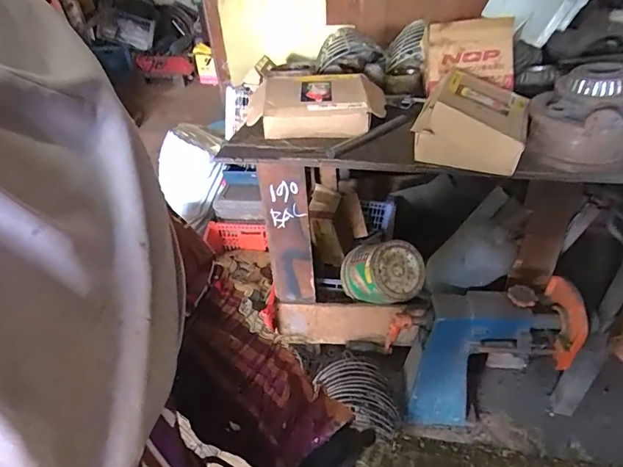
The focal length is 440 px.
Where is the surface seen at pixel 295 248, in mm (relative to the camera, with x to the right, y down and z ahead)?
(-44, 42, 1234)

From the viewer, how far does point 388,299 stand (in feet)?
4.115

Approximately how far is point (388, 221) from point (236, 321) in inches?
56.38

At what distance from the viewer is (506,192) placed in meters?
1.279

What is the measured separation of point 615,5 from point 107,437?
5.445 feet

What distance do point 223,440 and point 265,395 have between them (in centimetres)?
5.4

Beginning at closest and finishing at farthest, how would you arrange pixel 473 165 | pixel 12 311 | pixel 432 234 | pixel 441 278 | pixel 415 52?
pixel 12 311 < pixel 473 165 < pixel 441 278 < pixel 415 52 < pixel 432 234

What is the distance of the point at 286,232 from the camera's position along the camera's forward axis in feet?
3.950

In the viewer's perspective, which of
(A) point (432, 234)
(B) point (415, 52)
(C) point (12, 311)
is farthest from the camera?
(A) point (432, 234)

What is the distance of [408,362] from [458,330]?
24.0 cm

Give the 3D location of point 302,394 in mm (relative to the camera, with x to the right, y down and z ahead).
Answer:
(-7, 122, 336)

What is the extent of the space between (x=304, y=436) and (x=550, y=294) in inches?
42.12

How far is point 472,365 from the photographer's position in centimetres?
116.8

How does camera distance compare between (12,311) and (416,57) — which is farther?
(416,57)

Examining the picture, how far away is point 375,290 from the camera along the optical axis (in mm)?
1256

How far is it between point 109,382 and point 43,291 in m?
0.045

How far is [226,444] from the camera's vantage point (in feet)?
1.121

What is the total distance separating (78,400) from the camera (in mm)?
169

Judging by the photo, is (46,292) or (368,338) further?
(368,338)

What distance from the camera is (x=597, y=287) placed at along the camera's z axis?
115.0 centimetres

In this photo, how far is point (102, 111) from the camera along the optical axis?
0.197m

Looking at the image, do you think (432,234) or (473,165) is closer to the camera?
(473,165)

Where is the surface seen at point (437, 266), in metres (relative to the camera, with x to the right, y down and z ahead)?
(0.346, 0.092, 1.219)
